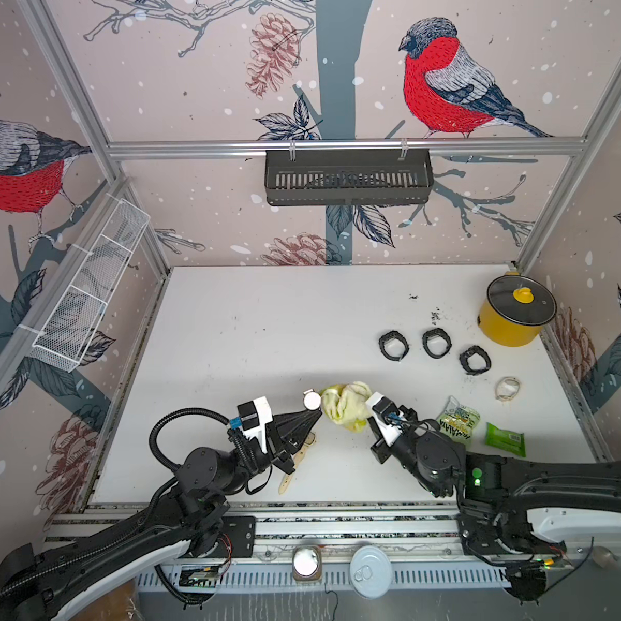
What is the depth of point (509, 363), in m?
1.001
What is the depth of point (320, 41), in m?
0.805
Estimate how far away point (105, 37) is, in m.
0.781
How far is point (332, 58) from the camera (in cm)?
83.2
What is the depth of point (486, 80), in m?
0.859
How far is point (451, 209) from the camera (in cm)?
112.6
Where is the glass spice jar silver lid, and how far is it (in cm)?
(306, 558), 63.7 cm
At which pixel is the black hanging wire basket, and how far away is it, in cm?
(338, 176), 107.9 cm
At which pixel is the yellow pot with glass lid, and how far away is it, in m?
(515, 309), 0.983 m
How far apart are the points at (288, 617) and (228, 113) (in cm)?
105.7
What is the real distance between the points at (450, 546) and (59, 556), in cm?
66.0
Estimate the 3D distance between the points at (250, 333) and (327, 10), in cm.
78.4
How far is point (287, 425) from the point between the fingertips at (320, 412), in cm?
6.2
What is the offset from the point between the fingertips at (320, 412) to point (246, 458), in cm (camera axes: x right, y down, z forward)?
-12.1, 6.5, -3.6
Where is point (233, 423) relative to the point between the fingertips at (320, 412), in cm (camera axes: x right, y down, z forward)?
-13.1, -0.8, -8.3
